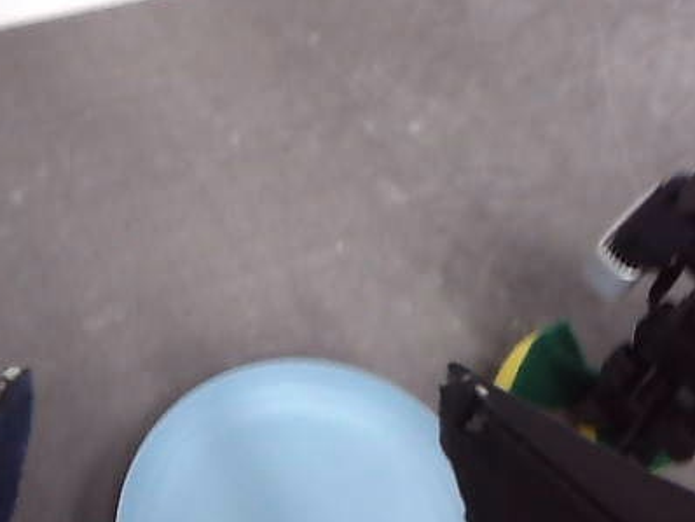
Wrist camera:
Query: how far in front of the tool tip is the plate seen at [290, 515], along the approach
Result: roughly 24.8 centimetres
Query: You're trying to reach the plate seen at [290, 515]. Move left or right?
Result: right
